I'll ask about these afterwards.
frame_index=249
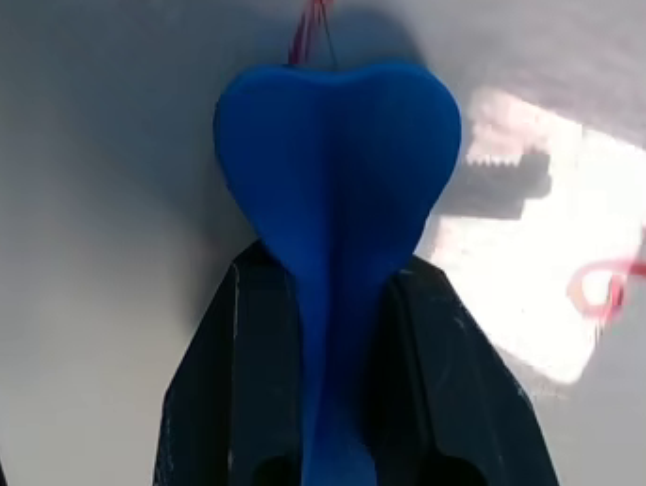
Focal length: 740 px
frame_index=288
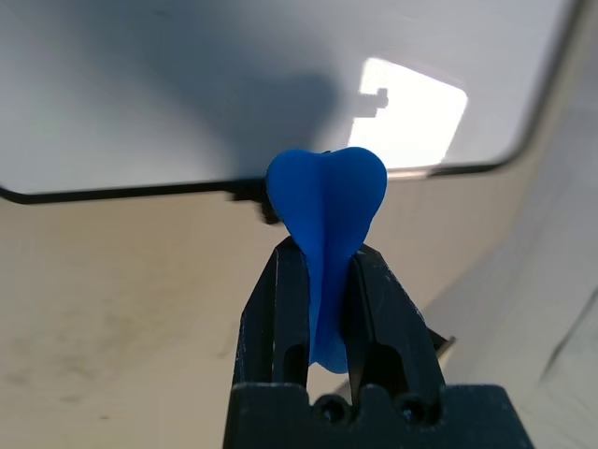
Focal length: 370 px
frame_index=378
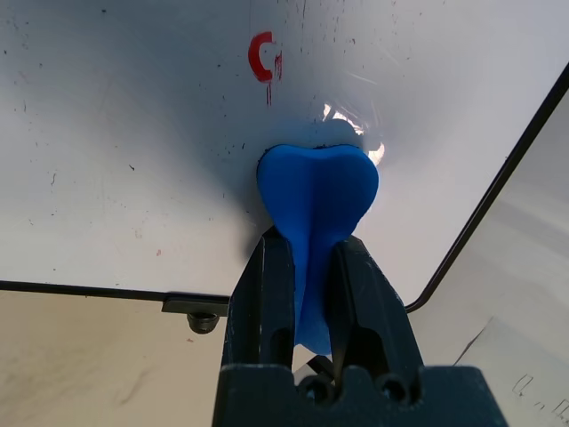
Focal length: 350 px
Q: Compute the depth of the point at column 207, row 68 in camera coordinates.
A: 3.9in
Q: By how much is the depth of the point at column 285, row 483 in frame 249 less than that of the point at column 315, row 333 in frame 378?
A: 1.4in
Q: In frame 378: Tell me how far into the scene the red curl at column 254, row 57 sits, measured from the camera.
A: 3.8in
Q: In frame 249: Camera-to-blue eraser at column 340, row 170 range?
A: 4.1in
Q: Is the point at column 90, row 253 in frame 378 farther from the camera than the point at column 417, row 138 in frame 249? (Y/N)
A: Y
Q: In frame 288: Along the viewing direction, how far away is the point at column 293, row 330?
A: 3.1in
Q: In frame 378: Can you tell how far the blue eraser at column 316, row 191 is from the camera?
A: 4.0in
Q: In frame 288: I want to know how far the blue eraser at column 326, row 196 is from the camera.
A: 4.1in
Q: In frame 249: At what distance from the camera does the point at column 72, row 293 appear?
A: 5.4in
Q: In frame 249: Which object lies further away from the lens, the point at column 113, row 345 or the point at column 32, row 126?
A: the point at column 113, row 345
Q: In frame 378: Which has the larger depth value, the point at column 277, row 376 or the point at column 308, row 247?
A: the point at column 308, row 247
